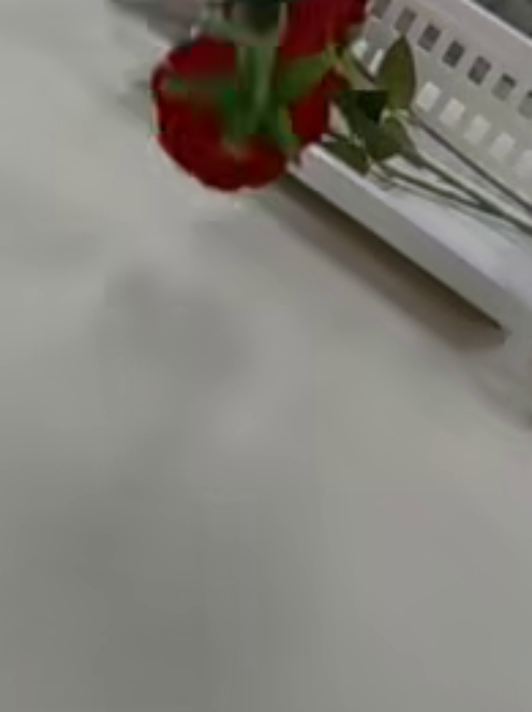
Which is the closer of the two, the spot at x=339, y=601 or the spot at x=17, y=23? The spot at x=339, y=601 is closer.
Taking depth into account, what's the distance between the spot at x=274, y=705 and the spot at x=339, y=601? Looks like 6 cm.
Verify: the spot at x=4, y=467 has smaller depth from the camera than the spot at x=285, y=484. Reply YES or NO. YES.
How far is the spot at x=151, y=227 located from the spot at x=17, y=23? Looks like 22 cm.
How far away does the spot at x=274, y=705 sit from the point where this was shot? Looks like 39 cm.
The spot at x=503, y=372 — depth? The camera is 65 cm from the spot at x=503, y=372.
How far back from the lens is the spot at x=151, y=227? It's about 59 cm away.
